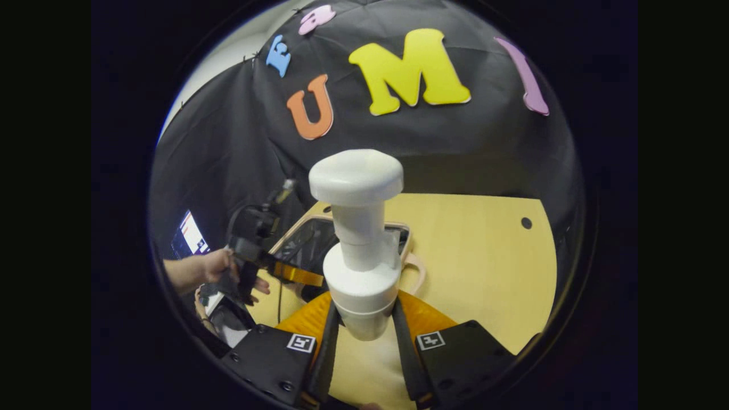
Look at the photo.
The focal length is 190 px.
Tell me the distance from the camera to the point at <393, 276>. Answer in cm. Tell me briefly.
That's 9.0 centimetres.

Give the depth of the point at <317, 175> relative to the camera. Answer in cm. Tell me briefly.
Close to 6.2 centimetres.

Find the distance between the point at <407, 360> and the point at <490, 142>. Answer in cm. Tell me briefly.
That's roughly 68.7 centimetres.

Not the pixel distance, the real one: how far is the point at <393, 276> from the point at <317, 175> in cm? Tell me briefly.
Around 6.5 centimetres, point to point.

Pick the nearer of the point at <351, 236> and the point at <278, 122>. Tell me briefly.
The closer one is the point at <351, 236>.

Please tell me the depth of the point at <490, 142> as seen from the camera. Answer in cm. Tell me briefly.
Roughly 47.0 centimetres from the viewpoint.

